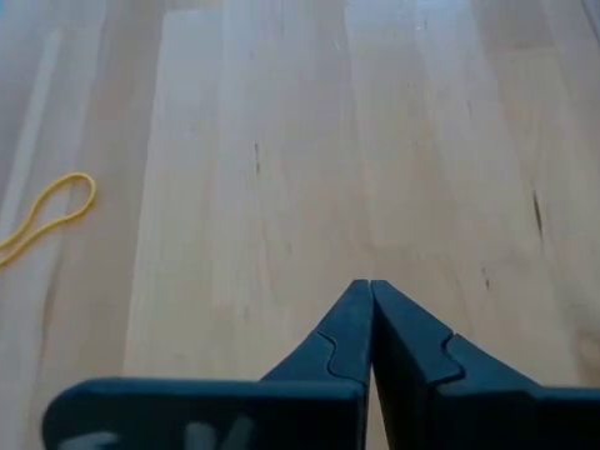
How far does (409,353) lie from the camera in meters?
0.068

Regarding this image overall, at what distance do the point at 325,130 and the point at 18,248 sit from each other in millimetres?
204

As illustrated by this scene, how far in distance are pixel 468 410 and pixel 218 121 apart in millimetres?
258

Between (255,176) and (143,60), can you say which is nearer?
(255,176)

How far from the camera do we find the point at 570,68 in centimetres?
26.1

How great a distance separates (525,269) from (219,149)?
197 millimetres

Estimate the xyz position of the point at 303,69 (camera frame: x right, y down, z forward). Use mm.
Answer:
(3, -109, 285)

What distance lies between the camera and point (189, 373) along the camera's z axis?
214mm

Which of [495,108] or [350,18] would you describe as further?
[350,18]

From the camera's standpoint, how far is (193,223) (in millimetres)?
248

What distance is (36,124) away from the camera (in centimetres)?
29.3

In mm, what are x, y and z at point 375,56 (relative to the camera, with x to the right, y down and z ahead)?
(53, -118, 283)

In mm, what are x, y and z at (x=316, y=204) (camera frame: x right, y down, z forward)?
(10, -12, 244)

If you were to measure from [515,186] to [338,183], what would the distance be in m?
0.105

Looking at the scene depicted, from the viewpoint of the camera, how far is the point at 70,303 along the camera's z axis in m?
0.237

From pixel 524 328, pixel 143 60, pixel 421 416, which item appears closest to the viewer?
pixel 421 416

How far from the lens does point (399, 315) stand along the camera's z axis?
81 millimetres

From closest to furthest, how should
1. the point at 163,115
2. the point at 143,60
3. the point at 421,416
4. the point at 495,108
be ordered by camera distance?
1. the point at 421,416
2. the point at 495,108
3. the point at 163,115
4. the point at 143,60

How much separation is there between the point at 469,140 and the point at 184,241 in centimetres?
18.6

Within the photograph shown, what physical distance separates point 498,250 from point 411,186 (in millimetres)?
61

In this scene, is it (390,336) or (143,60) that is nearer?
(390,336)

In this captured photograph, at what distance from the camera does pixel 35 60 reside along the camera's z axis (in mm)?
317

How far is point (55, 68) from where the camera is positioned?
1.024 ft
